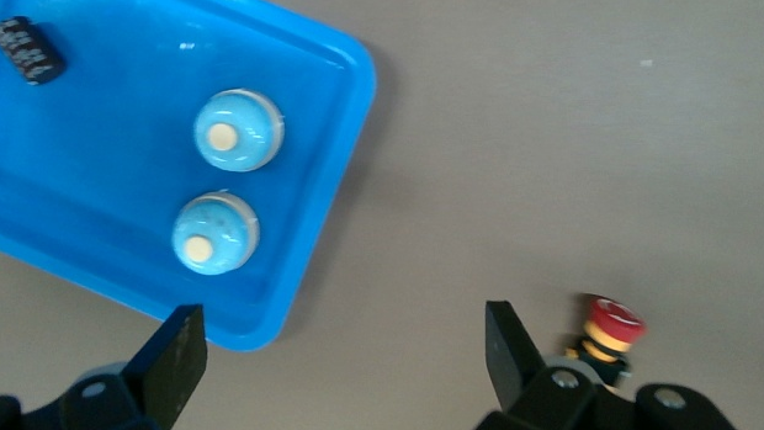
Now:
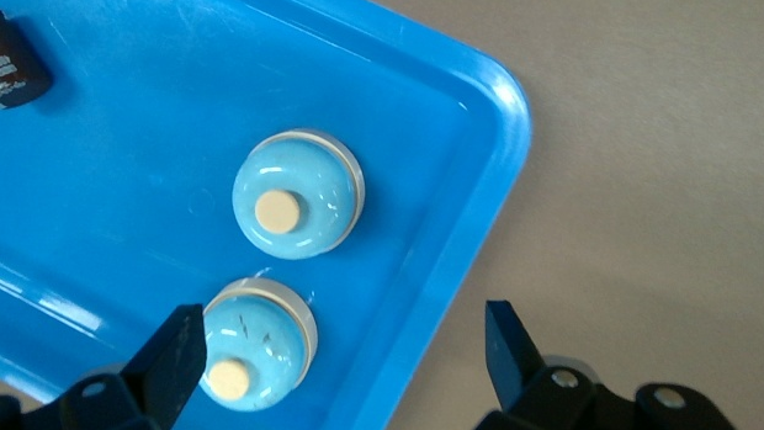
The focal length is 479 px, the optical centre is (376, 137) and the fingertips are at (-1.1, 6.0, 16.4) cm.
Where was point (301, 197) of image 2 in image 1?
[236, 128]
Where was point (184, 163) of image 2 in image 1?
[161, 115]
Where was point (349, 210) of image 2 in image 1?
[271, 139]
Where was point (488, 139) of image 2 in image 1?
[352, 87]
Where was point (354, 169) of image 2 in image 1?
[273, 113]
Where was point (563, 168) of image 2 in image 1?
[405, 103]
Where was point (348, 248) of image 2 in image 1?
[274, 167]
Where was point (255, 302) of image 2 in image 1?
[214, 203]
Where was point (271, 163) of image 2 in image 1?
[218, 107]
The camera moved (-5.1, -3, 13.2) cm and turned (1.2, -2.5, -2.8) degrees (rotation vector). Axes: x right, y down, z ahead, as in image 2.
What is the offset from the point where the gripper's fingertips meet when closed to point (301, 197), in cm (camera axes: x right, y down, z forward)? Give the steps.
In image 1: (236, 128)
Lens distortion: small
Corrected for the turn = (236, 128) rotated by (-1.2, 2.5, 2.8) degrees = (259, 132)
Shift in y = 132 - 197 = -65 px
Pixels from centre = 132 - 137 = -5 px
Depth = (focal length * move down - pixels from centre * move ahead) / shift = (479 * (-3) - (-5) * 13.2) / (-65) = (-1437 - (-66)) / (-65) = -1371 / (-65) = 21.1 cm
Right of the camera = (x - centre x) * depth / focal length = (301 - 376) * 21.1 / 479 = -3.3 cm
Down from the camera = (y - centre y) * depth / focal length = (197 - 137) * 21.1 / 479 = 2.6 cm
From the fingertips = (right, down, depth) - fingertips = (-3.3, 2.6, 21.1) - (-1.1, 6.0, 16.4) = (-2.2, -3.4, 4.7) cm
Between the fingers? no
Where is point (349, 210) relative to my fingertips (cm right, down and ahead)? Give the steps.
In image 1: (271, 139)
Lens distortion: small
Corrected for the turn = (271, 139) rotated by (-1.2, 2.5, 2.8) degrees = (292, 144)
Shift in y = 144 - 210 = -66 px
Pixels from centre = 144 - 137 = 7 px
Depth = (focal length * move down - pixels from centre * move ahead) / shift = (479 * (-3) - 7 * 13.2) / (-66) = (-1437 - 92.4) / (-66) = -1529.4 / (-66) = 23.2 cm
Right of the camera = (x - centre x) * depth / focal length = (349 - 376) * 23.2 / 479 = -1.3 cm
Down from the camera = (y - centre y) * depth / focal length = (210 - 137) * 23.2 / 479 = 3.5 cm
From the fingertips = (right, down, depth) - fingertips = (-1.3, 3.5, 23.2) - (-1.1, 6.0, 16.4) = (-0.2, -2.5, 6.8) cm
Between the fingers? no
